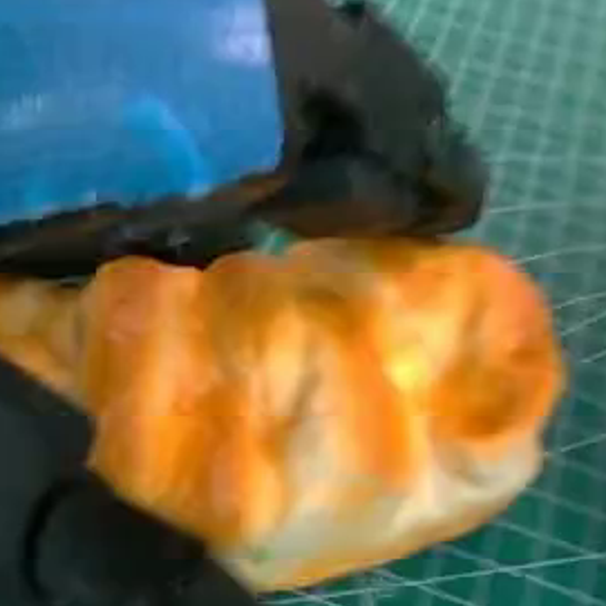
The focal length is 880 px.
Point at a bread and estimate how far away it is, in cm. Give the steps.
Position in the image: (327, 405)
Edges: (240, 254), (271, 588)
Span in pixels = √((271 − 240)² + (588 − 254)²) = 335 px
True span ≈ 5.9 cm
Depth = focal length × true span ÷ span in pixels = 880 × 5.9 ÷ 335 = 15.5 cm
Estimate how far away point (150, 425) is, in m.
0.138
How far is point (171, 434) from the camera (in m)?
0.139
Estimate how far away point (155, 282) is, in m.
0.152
